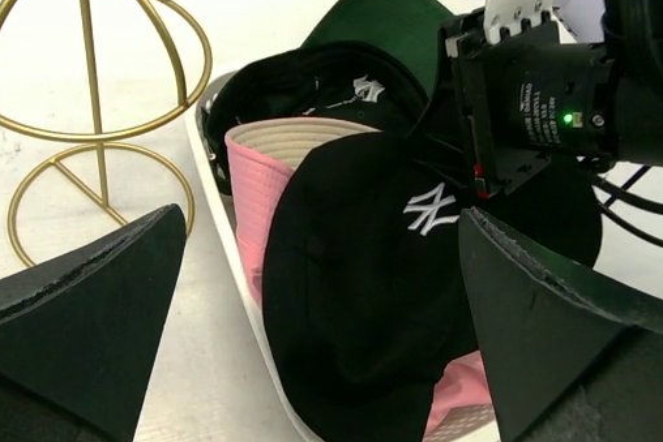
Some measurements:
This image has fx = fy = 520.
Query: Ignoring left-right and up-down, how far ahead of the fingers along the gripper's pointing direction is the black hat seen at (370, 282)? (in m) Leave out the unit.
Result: 0.060
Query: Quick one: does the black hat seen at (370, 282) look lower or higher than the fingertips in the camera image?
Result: lower
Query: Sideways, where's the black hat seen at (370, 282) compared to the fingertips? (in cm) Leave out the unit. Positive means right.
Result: +2.2
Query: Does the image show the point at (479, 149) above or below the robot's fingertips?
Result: above
